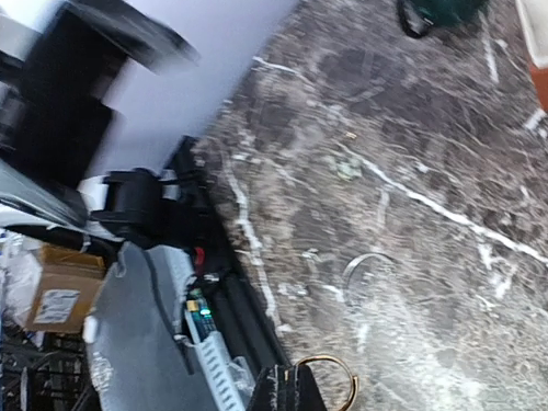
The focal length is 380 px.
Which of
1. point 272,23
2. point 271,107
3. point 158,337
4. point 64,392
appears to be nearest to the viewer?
point 271,107

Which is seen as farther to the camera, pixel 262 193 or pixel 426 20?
pixel 262 193

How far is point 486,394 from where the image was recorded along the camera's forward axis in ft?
0.704

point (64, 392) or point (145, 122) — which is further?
point (64, 392)

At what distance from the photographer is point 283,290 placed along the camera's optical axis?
0.386m

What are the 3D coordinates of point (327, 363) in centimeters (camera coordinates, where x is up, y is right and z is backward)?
(-14.5, 4.8, -32.2)

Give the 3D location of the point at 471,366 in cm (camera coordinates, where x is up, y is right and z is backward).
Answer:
(-11.8, 14.2, -22.9)

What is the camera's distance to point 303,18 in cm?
50.6

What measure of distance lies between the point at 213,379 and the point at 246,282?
0.429 feet

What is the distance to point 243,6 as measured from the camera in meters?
0.557

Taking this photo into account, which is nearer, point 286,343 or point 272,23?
point 286,343

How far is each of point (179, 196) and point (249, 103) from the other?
0.619 feet

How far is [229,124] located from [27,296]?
22.88 inches

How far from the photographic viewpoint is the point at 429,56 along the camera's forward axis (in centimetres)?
33.0

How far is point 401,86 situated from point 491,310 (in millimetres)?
229

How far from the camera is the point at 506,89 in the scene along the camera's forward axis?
10.31 inches

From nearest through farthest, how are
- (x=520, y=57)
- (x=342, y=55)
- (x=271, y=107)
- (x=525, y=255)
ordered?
(x=525, y=255) → (x=520, y=57) → (x=342, y=55) → (x=271, y=107)

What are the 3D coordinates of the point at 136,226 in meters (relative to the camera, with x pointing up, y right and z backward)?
(-0.025, -0.157, -0.411)

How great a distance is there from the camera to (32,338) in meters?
2.769

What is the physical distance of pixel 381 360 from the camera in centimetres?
28.5

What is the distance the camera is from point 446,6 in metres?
0.293

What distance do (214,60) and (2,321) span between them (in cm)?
338.5

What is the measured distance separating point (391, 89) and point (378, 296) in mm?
203
